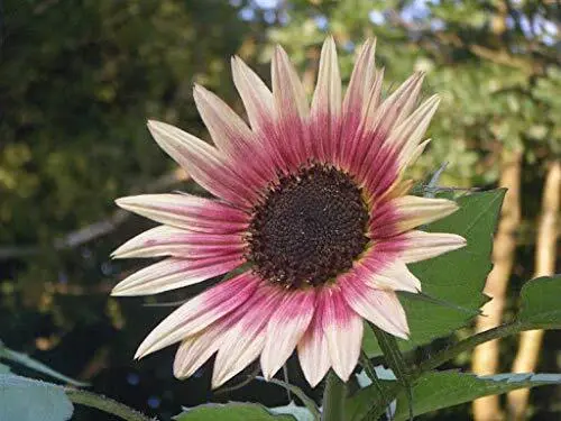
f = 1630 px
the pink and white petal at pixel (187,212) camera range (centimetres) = 63
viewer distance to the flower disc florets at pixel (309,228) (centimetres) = 63
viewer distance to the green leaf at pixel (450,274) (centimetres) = 62
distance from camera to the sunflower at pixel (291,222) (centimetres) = 64
